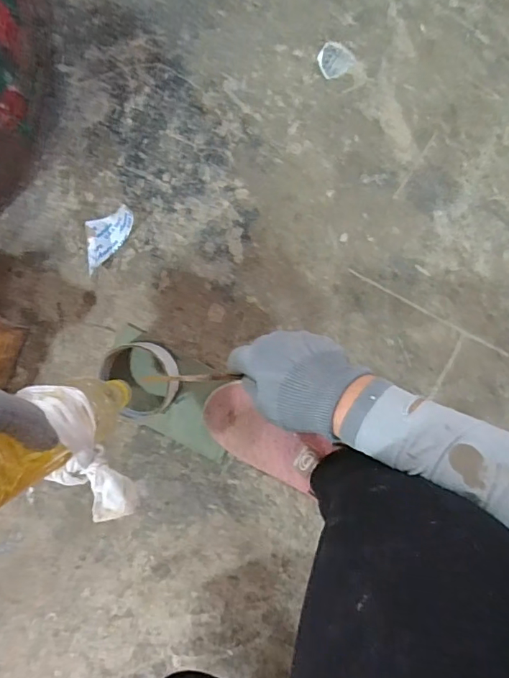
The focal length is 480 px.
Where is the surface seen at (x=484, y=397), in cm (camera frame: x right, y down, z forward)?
(25.5, 6.5, 53.2)

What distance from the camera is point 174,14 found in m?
0.54

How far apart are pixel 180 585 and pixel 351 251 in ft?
1.42

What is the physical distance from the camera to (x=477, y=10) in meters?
0.53

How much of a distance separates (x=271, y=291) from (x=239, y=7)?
321mm

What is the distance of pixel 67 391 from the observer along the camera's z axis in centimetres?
37.6

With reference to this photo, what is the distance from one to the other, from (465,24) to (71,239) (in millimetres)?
501

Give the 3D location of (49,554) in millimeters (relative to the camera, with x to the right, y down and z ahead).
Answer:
(-242, 255, 565)

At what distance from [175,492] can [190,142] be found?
0.40 meters

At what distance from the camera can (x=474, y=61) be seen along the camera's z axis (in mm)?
529

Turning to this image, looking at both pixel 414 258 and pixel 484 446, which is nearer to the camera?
pixel 484 446

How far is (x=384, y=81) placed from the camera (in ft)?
1.75

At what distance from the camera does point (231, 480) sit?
0.55 meters

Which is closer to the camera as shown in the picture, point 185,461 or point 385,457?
point 385,457

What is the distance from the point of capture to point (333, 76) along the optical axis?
1.761 ft

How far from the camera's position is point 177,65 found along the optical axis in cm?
54.4

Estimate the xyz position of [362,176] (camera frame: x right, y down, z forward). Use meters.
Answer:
(0.120, -0.181, 0.533)

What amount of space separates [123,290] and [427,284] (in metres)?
0.34

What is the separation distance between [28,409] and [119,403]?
164mm

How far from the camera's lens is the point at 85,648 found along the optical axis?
566 millimetres
